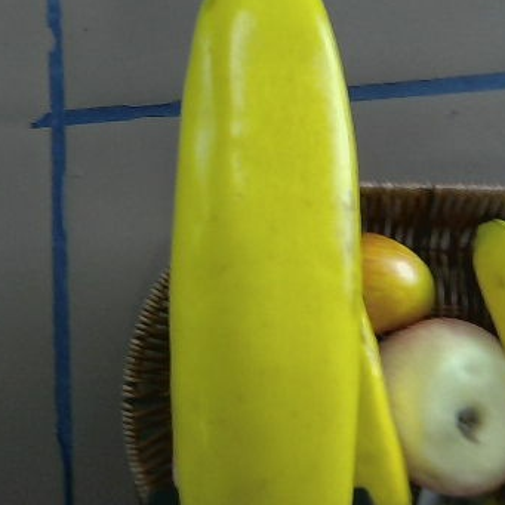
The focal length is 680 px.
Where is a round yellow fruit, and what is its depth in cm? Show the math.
Position in the image: (396, 276)
Endpoints: (397, 242), (400, 328)
Size in pixels = sqrt((400 - 397)^2 + (328 - 242)^2) = 86 px
Physical size: about 4.3 cm
Depth = focal length * physical size / size in pixels = 680 * 4.3 / 86 = 34.0 cm
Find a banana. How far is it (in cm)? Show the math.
Position in the image: (264, 239)
Endpoints: (174, 229), (359, 229)
Size in pixels = 359 - 174 = 185 px
Physical size: about 3.8 cm
Depth = focal length * physical size / size in pixels = 680 * 3.8 / 185 = 14.0 cm
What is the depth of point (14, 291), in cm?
42.8
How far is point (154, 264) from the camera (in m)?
0.418
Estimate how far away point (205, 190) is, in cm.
14.0
